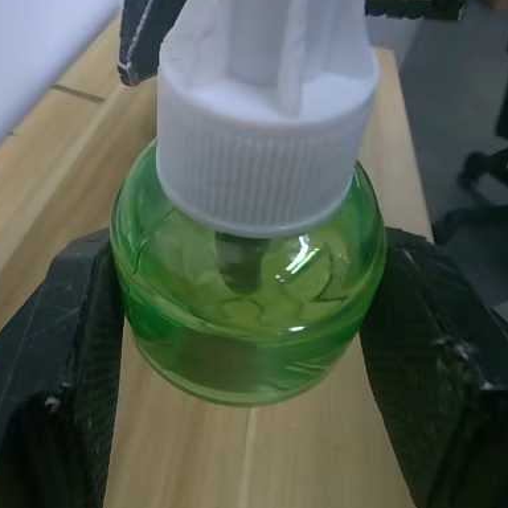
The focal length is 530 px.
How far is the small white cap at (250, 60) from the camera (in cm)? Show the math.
Actual size: about 2.4 cm
Edges: (160, 60), (375, 60)
Apparent size = 375 - 160 = 215 px
Depth = focal length * actual size / apparent size = 530 * 2.4 / 215 = 5.9 cm
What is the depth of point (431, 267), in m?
0.072
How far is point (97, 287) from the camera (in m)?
0.072
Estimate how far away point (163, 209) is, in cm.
6.9
